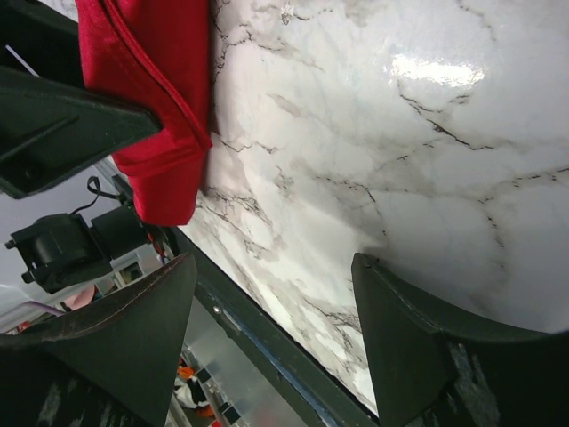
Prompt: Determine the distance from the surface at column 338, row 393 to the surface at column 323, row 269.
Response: 12 cm

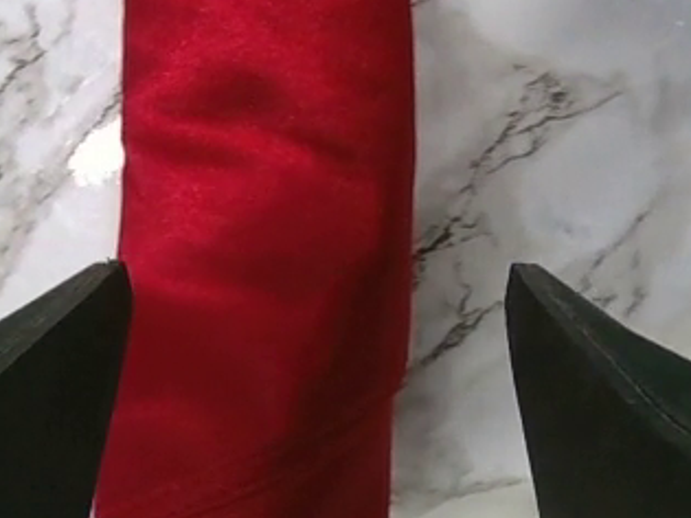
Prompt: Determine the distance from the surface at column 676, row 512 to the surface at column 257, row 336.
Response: 11 cm

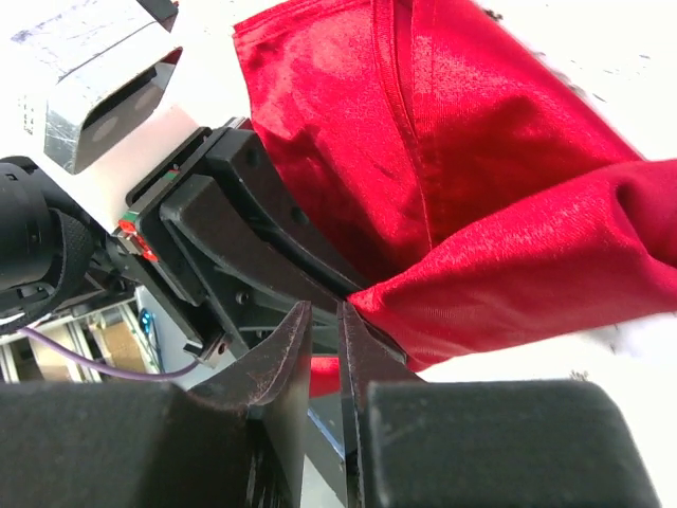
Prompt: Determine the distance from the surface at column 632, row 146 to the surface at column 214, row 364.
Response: 19 cm

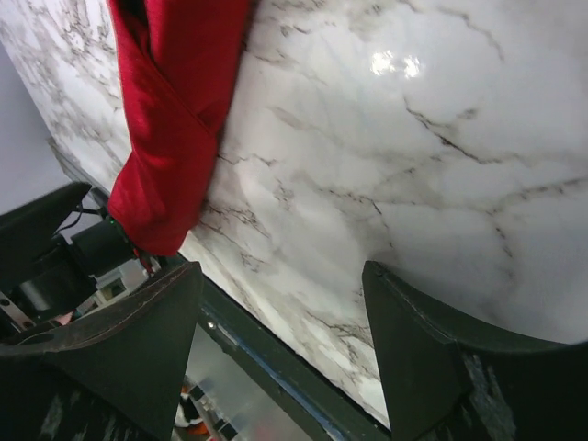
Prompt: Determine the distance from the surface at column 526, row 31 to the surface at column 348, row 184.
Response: 7 cm

